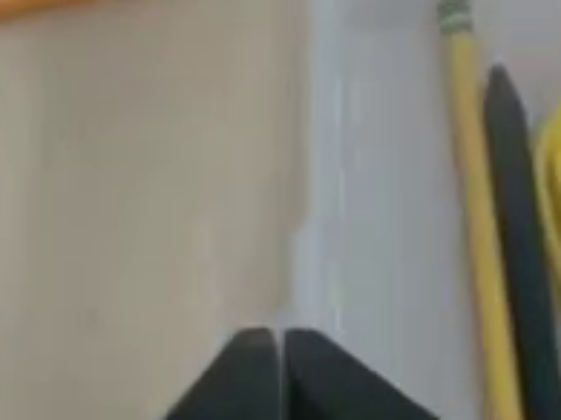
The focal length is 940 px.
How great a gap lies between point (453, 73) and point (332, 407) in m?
0.18

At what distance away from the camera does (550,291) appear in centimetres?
24.0

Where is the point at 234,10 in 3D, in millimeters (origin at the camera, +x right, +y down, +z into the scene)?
(-13, -54, 255)

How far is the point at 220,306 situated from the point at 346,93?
6.6 centimetres

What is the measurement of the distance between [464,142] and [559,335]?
2.13 inches

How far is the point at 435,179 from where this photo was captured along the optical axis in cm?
24.8

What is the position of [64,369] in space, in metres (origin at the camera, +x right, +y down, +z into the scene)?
(-0.054, 0.040, 0.228)

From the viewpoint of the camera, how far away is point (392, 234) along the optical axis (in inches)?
9.58

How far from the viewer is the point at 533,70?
0.26 m

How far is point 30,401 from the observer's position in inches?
8.88

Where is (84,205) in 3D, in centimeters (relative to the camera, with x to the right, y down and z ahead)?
(-5.1, -0.1, 23.9)

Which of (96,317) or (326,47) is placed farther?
(326,47)

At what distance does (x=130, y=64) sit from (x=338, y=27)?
57mm

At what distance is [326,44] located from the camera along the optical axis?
255 millimetres

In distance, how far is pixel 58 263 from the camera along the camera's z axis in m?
0.23

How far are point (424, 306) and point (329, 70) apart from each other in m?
0.07

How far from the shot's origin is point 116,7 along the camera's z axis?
252 millimetres

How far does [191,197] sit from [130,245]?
0.066ft

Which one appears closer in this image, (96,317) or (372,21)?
(96,317)

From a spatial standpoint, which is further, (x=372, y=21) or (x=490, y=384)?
(x=372, y=21)

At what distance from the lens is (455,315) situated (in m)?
0.24
